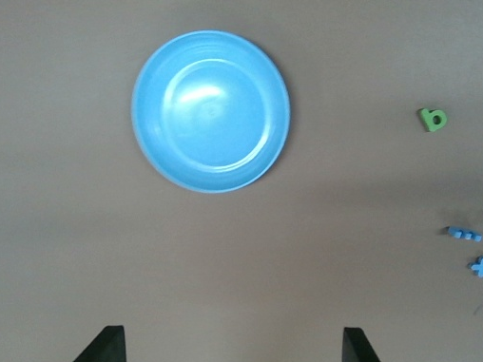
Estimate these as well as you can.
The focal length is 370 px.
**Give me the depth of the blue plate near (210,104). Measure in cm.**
Around 47.9cm

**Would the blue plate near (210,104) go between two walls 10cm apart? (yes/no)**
No

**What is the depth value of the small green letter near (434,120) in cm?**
Around 47.1cm

